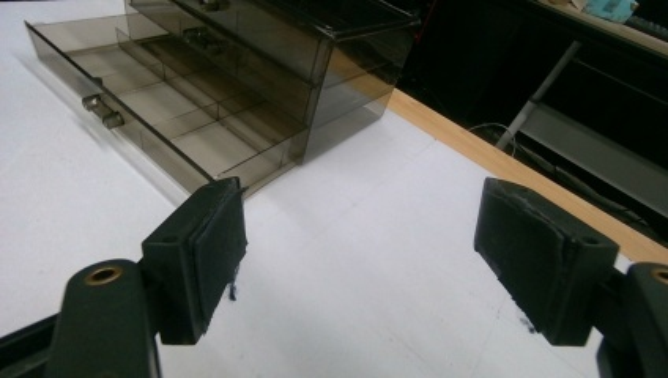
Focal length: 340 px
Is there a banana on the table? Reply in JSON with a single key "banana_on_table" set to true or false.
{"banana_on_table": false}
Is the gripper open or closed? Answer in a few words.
It is open.
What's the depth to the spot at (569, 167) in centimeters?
approximately 144.5 cm
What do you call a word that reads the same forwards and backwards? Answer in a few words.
A palindrome.
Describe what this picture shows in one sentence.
Two black gripper fingers reach over a white tabletop toward a smoky, see-through set of drawers with one drawer pulled out.
